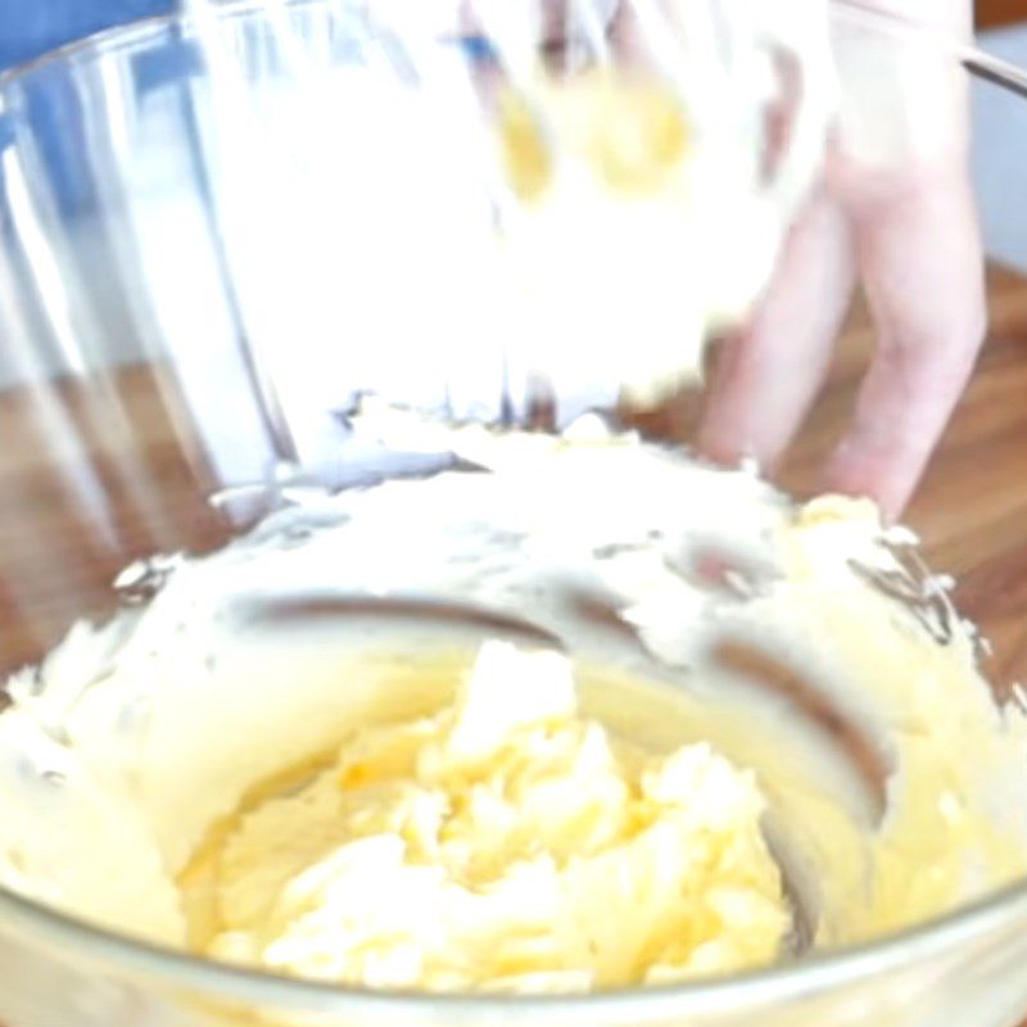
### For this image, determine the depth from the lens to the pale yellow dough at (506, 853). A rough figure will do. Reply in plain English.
Roughly 63 cm.

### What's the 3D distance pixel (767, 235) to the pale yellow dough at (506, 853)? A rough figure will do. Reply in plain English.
Looks like 15 cm.

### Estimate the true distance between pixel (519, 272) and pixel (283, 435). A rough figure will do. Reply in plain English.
I get 7 cm.

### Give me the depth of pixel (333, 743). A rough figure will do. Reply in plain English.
Maybe 68 cm.

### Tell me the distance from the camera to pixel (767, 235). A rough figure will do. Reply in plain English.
The camera is 67 cm from pixel (767, 235).

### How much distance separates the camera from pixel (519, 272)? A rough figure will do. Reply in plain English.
Maybe 70 cm.

